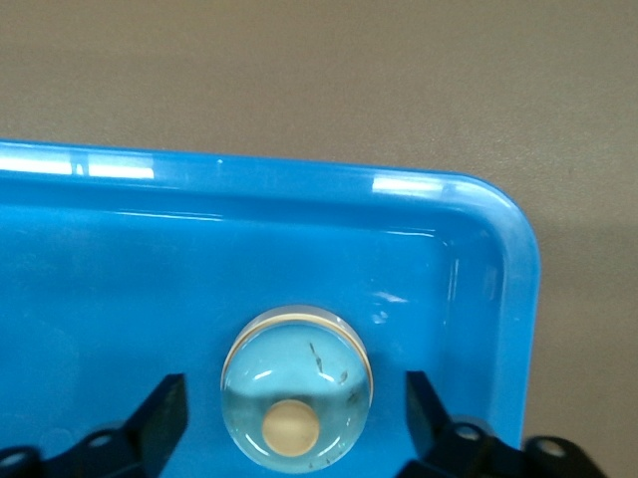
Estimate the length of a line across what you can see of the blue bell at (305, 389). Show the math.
Physical span ≈ 6.0 cm
Opposite edges: (220, 389), (373, 389)
Span in pixels = 373 - 220 = 153 px
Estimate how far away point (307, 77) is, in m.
0.168
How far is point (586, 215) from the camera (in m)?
0.175
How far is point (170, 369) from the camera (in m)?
0.174
